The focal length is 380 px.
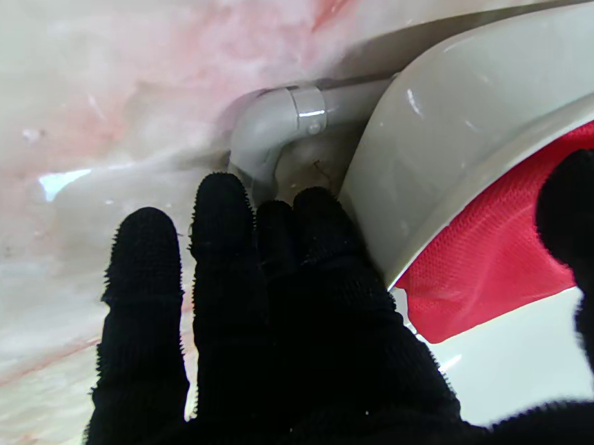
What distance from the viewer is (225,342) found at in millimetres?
91

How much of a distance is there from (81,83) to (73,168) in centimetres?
3.1

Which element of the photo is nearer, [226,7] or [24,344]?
[226,7]

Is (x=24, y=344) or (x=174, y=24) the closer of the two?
(x=174, y=24)

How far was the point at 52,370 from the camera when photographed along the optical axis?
0.736ft

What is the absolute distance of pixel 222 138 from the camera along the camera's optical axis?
136 mm

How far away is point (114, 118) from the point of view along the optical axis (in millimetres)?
113

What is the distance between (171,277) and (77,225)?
2.44 inches

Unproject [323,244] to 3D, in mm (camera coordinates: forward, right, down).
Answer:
(108, 8, 6)

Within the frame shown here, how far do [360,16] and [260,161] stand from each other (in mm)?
57

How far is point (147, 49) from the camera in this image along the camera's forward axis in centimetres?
10.0

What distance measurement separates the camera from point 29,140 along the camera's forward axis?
10.7 cm

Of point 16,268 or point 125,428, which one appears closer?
point 125,428

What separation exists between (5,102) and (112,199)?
1.85 inches

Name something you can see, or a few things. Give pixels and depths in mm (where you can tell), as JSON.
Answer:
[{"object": "case wall", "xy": [492, 102], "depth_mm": 98}, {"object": "shirt", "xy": [533, 248]}]

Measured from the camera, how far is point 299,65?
0.124 meters

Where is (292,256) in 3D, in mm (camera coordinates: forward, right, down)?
(112, -1, 10)

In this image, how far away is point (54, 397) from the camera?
0.258 metres
